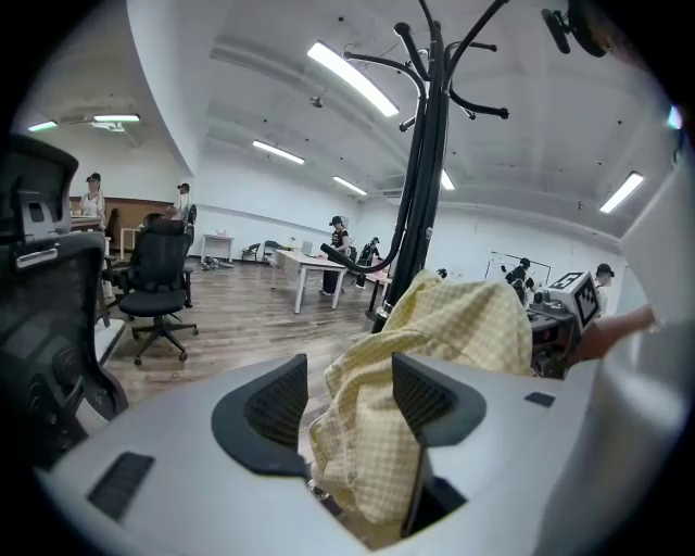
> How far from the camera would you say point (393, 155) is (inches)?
Roughly 118.0 inches
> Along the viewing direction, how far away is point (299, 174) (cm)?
Roughly 445.3 centimetres
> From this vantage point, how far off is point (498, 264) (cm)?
Roughly 245.5 centimetres
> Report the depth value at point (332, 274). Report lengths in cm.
Roughly 338.1 centimetres
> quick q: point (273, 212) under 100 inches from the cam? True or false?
False
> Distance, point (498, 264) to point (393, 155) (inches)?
Roughly 121.8 inches
